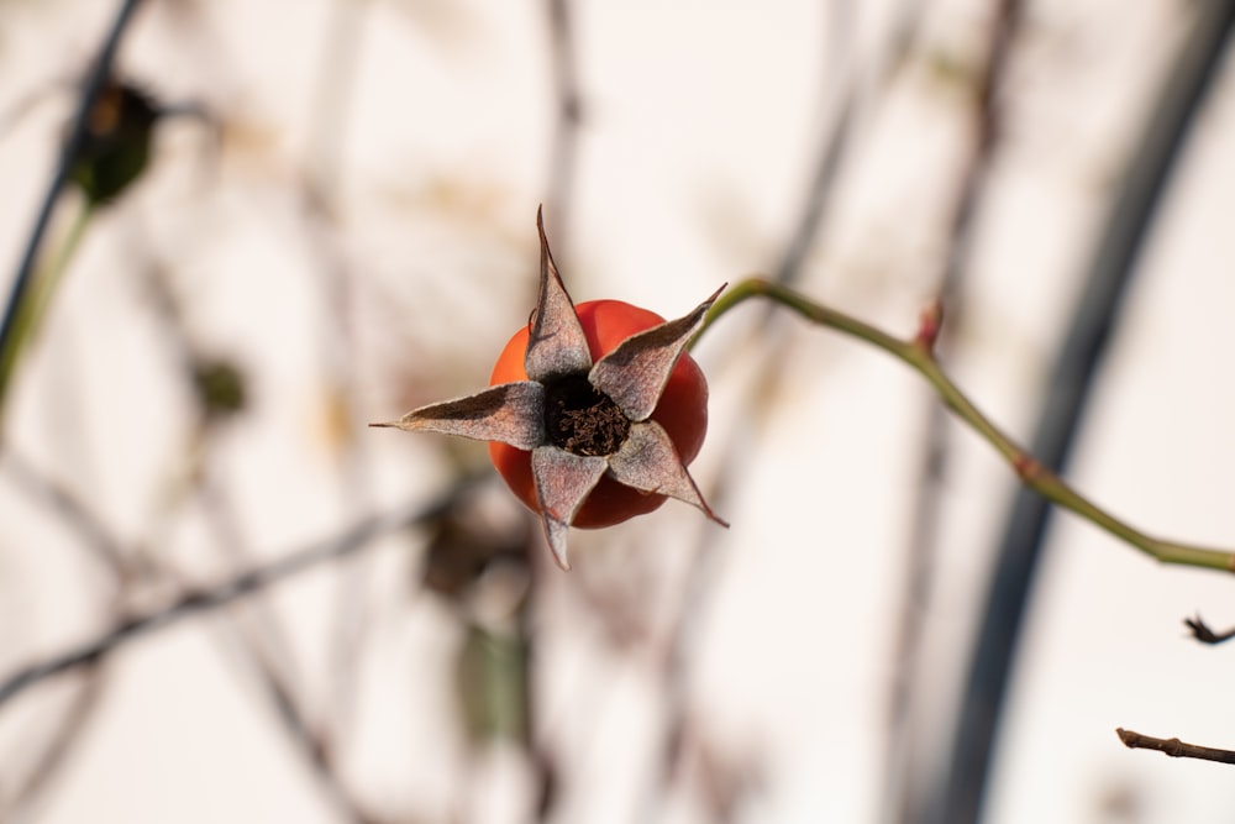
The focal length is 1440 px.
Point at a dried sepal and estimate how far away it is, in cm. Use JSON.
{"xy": [555, 325], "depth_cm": 11.4}
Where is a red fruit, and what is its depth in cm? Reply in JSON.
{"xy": [667, 414], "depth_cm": 11.3}
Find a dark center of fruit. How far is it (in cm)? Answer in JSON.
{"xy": [583, 418], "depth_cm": 11.5}
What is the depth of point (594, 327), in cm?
11.5
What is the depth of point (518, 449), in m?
0.114
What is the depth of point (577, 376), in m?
0.117
